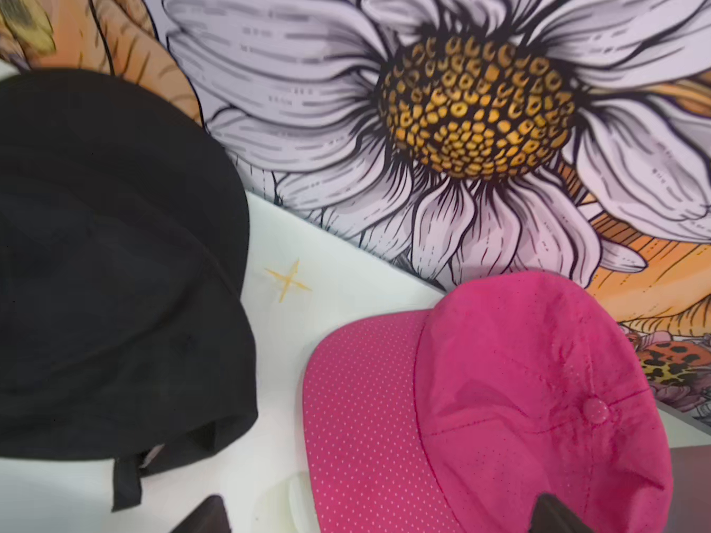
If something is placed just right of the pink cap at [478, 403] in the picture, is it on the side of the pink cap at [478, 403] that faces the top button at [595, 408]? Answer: yes
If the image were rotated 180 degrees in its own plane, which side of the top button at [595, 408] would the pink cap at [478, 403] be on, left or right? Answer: right
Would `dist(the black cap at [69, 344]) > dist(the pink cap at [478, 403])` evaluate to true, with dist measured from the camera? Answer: no
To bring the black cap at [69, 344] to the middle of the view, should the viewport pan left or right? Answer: left
